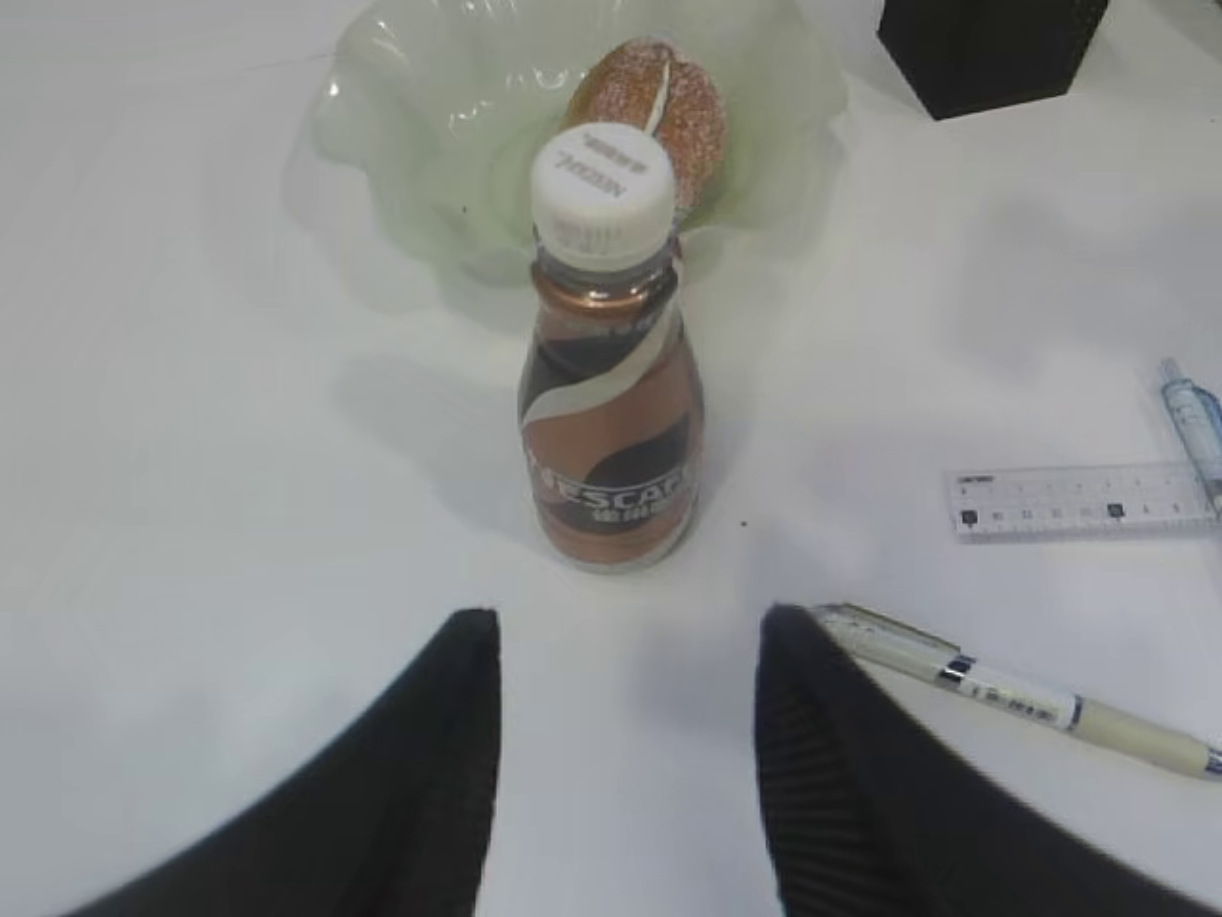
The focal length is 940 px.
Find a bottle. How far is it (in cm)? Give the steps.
Location: (608, 396)
Opposite edges: (531, 346), (690, 346)
Span in the image = 690 - 531 = 159 px
True span ~ 4.3 cm
Distance from the camera = focal length * true span / span in the image = 940 * 4.3 / 159 = 25.4 cm
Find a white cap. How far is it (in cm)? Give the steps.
Location: (604, 176)
Opposite edges: (598, 122), (607, 269)
Span in the image = sqrt((607 - 598)**2 + (269 - 122)**2) = 147 px
True span ~ 3.3 cm
Distance from the camera = focal length * true span / span in the image = 940 * 3.3 / 147 = 21.1 cm
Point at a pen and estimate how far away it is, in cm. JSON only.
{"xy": [867, 635], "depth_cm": 31.0}
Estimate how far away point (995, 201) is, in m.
0.426
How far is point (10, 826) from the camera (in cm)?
29.3
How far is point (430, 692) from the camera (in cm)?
9.4
